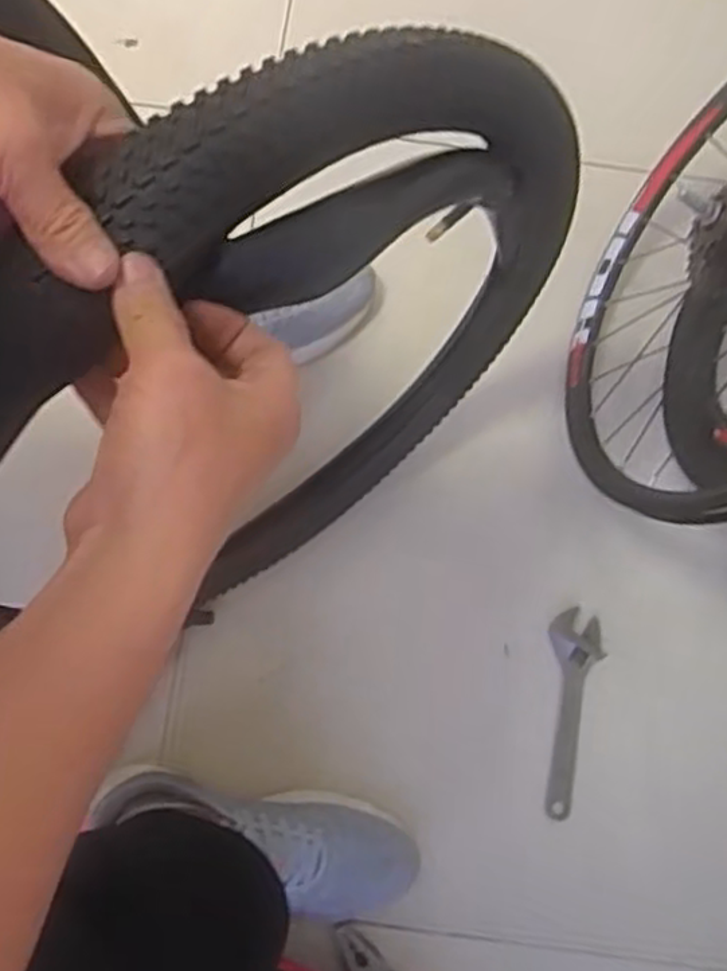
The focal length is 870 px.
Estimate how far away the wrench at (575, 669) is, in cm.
81.4
